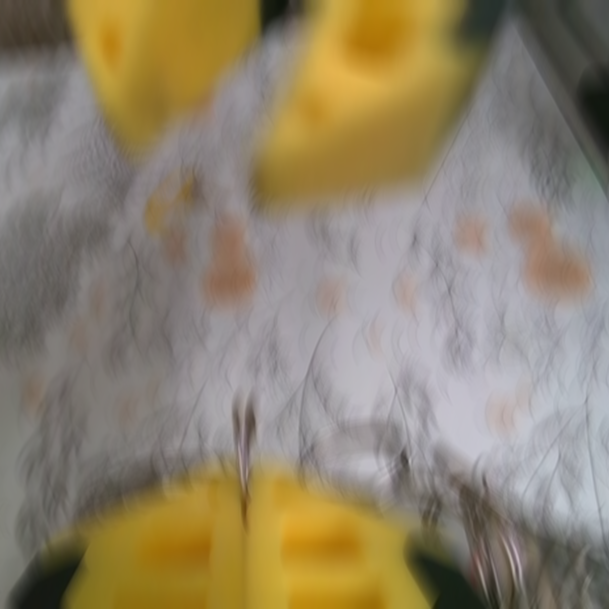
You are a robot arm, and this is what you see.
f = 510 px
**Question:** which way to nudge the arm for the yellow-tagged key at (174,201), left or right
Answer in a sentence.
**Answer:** The yellow-tagged key at (174,201) is positioned to the gripper's left.

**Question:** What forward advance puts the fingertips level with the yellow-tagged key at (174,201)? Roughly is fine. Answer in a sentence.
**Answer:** In the gripper's forward direction, the gap from the tips to the yellow-tagged key at (174,201) measures 33 cm.

